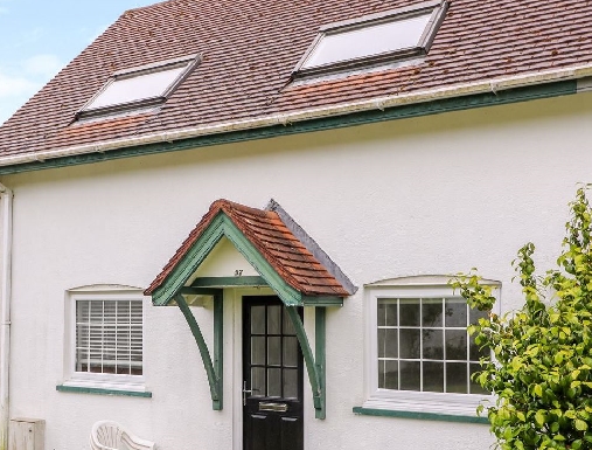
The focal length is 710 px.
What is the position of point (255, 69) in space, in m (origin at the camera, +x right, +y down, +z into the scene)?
(-0.56, -2.09, 9.77)

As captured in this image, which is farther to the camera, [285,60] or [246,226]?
[285,60]

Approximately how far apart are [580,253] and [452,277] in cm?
114

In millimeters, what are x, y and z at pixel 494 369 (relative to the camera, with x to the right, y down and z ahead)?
(1671, 1224, 6039)

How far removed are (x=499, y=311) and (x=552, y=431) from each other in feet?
5.27

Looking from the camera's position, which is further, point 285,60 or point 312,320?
point 285,60

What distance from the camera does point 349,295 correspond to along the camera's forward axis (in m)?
7.80

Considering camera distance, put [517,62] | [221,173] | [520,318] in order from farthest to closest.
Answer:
1. [221,173]
2. [517,62]
3. [520,318]

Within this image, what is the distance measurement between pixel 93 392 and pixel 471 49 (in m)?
6.41

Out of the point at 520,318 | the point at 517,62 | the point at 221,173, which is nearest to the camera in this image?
the point at 520,318

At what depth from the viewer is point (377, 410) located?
7.45 m

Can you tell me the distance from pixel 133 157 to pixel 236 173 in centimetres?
160

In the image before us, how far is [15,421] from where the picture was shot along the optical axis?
9.72m

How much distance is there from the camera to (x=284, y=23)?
1077cm

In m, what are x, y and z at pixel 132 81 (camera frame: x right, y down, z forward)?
(-2.54, -2.22, 11.06)

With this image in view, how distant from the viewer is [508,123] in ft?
24.0

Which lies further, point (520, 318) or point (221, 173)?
point (221, 173)

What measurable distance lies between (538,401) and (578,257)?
1266 millimetres

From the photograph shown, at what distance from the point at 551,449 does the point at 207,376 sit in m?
4.33

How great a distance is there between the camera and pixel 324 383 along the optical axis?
25.6 ft

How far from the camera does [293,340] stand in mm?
8259

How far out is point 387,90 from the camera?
7909 mm

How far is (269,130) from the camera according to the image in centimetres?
829
